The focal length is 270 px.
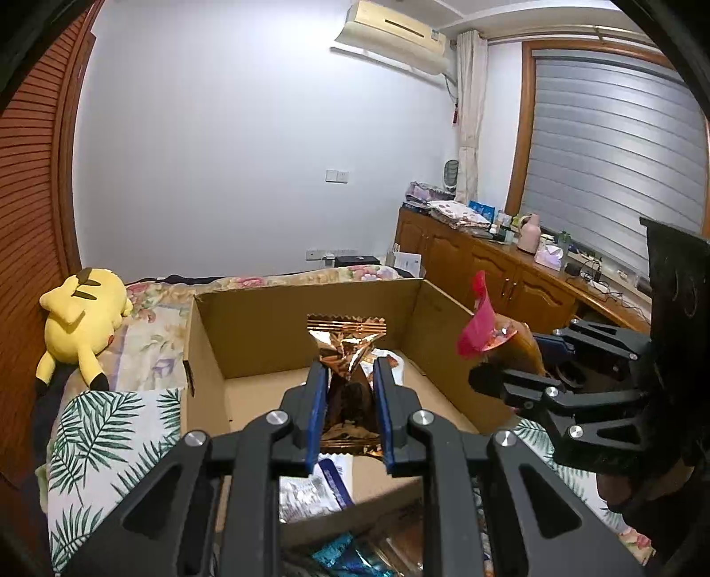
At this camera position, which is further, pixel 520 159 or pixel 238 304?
pixel 520 159

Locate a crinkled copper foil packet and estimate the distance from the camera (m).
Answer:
(349, 351), 0.115 m

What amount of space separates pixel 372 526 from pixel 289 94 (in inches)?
79.09

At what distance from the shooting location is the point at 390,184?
6.753 ft

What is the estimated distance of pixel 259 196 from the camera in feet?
5.540

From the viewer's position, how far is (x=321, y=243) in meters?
2.070

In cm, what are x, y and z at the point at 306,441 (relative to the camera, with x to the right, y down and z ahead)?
(-1.4, 4.4, 7.2)

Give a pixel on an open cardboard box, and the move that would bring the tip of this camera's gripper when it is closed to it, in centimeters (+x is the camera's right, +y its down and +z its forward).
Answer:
(249, 329), offset (-12.0, 0.5, 16.7)

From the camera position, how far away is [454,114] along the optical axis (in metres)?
1.898

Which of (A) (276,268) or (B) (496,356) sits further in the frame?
(A) (276,268)

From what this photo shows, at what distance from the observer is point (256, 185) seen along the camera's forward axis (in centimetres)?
164.3

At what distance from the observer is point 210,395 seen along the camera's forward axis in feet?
0.690

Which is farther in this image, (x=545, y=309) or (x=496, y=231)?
(x=496, y=231)

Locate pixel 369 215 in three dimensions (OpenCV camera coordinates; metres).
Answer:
(0.132, -0.638, 2.124)

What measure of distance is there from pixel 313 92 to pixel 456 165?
1.300 meters

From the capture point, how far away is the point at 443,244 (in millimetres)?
1788

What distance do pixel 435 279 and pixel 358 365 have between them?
1.911m

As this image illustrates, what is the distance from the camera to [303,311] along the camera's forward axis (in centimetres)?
32.0

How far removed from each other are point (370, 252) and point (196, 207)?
143.9 centimetres
